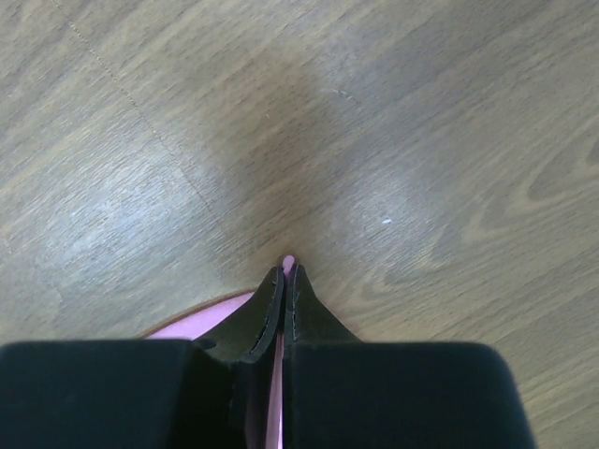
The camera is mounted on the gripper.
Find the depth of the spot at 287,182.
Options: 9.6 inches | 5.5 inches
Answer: 5.5 inches
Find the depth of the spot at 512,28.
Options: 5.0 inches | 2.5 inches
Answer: 5.0 inches
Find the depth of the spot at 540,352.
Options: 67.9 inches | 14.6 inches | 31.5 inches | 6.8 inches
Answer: 6.8 inches
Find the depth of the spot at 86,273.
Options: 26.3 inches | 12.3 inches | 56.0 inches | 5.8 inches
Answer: 5.8 inches
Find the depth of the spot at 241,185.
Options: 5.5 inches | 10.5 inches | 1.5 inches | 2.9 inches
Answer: 5.5 inches
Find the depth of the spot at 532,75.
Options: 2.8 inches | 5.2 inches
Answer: 5.2 inches
